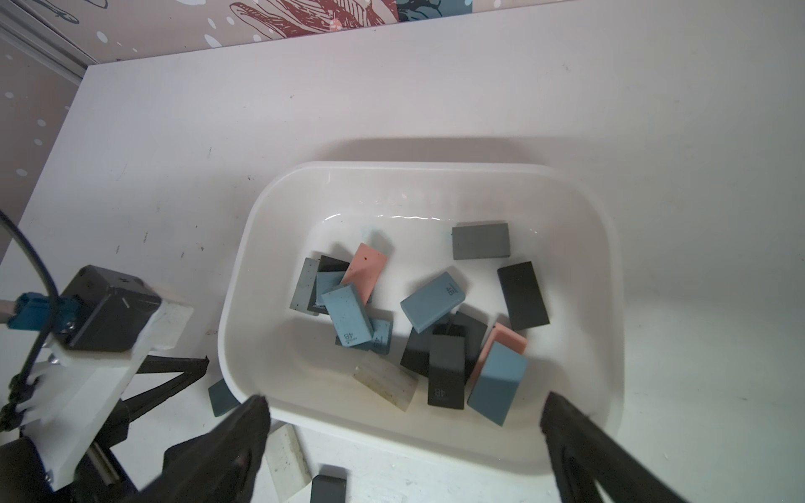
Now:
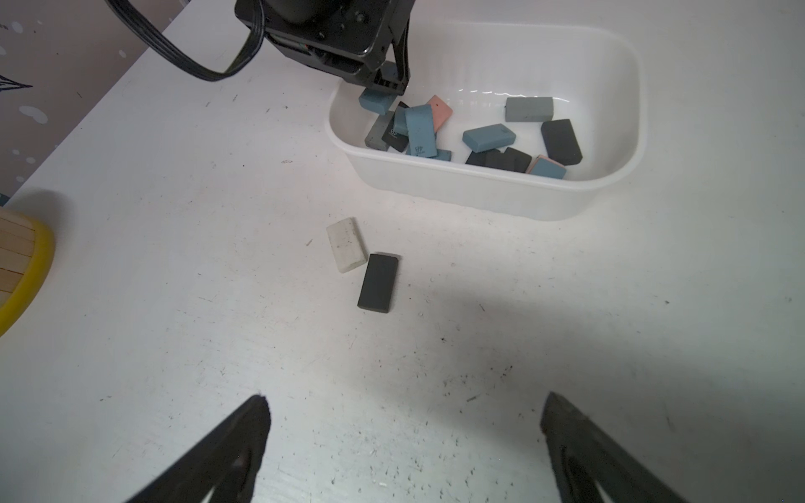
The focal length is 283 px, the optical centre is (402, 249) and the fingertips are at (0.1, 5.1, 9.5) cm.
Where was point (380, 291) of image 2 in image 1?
out of view
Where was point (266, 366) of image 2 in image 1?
out of view
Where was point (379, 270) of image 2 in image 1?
[326, 495]
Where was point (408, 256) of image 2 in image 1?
[358, 469]
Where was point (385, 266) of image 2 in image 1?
[333, 491]
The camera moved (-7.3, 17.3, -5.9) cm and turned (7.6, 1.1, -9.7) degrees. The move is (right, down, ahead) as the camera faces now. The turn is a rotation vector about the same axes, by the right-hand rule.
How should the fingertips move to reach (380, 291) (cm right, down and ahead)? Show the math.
Same point in image 1: out of view, so can't triangulate
Depth by eye ≈ 23.3 cm
Right of the camera ≈ -1.8 cm
Down from the camera ≈ 3.2 cm
Offset = (right, down, depth) − fingertips = (-1.8, 3.2, 23.3) − (0.1, 5.1, 9.5) = (-1.9, -1.9, 13.8) cm
If I closed now, would that point be between the fingertips? no
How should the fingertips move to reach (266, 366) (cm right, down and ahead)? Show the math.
Same point in image 1: out of view, so can't triangulate
Depth by eye ≈ 23.3 cm
Right of the camera ≈ -11.3 cm
Down from the camera ≈ 9.0 cm
Offset = (right, down, depth) − fingertips = (-11.3, 9.0, 23.3) − (0.1, 5.1, 9.5) = (-11.4, 3.9, 13.8) cm
If I closed now, would that point be between the fingertips? no
